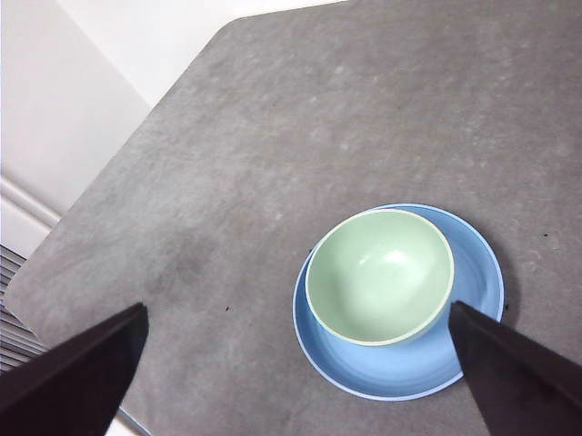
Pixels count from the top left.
> Is there more horizontal room between the blue plate at 473,273 and the left edge of the photo than between it and the right edge?
yes
> If the robot grabbed at the view's centre and missed the blue plate at 473,273, on which side of the blue plate at 473,273 did that attempt land, left or right?
left
